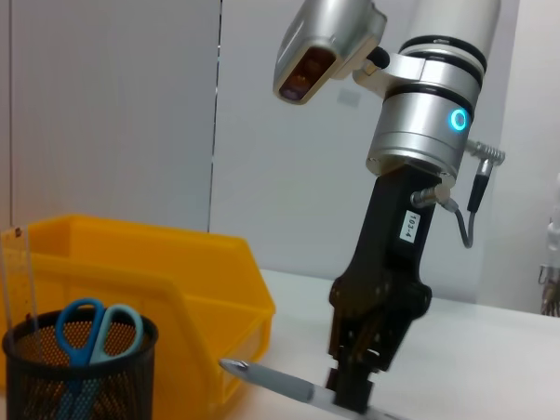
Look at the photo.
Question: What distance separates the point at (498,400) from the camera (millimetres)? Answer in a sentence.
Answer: Relative to the camera, the point at (498,400) sits at a depth of 509 millimeters.

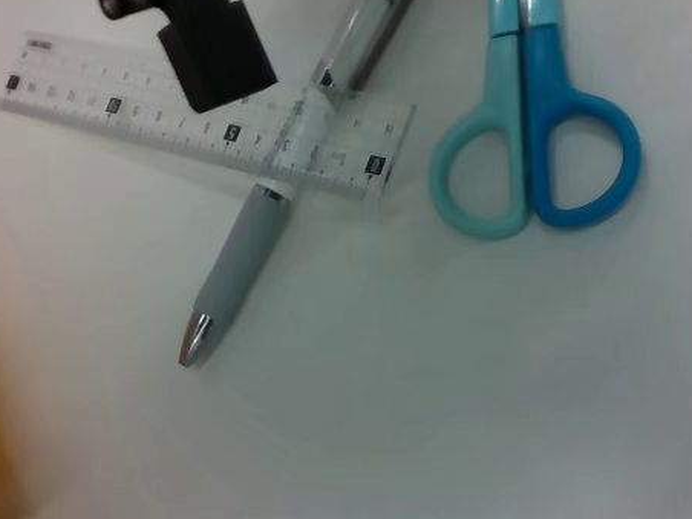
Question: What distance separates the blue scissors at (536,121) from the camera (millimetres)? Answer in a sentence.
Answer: Relative to the camera, the blue scissors at (536,121) sits at a depth of 246 millimeters.

